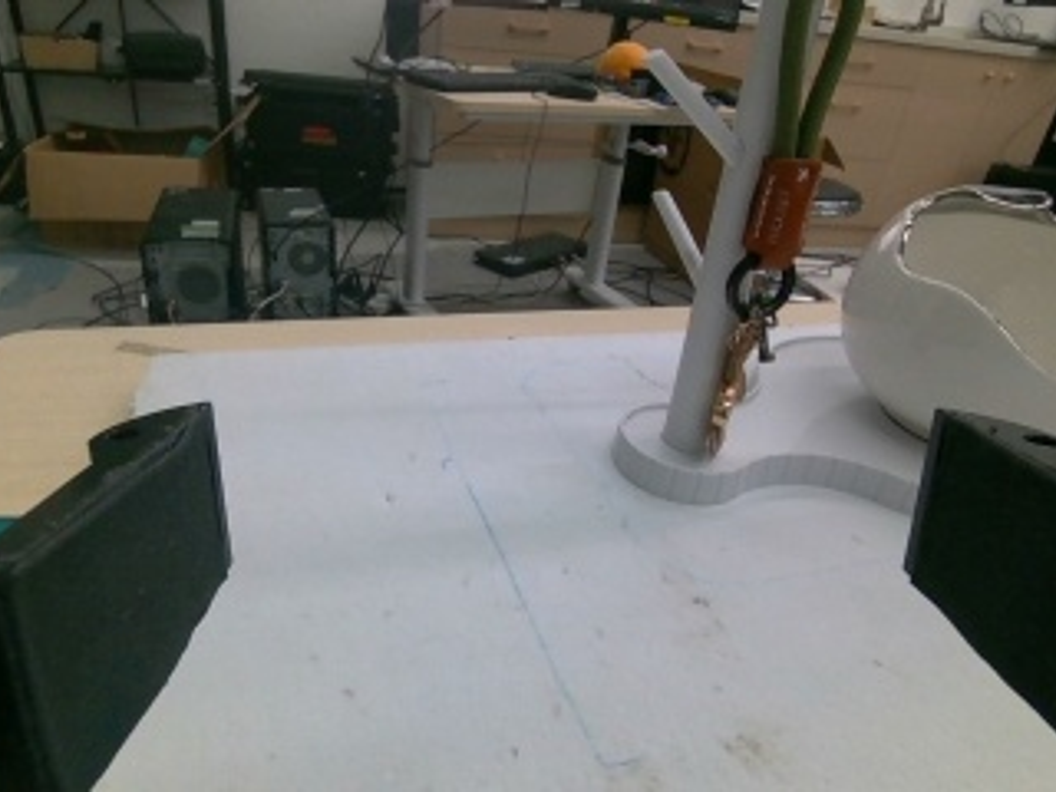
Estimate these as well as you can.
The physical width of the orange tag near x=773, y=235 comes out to 0.7 in.
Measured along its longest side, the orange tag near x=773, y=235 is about 1.4 in.
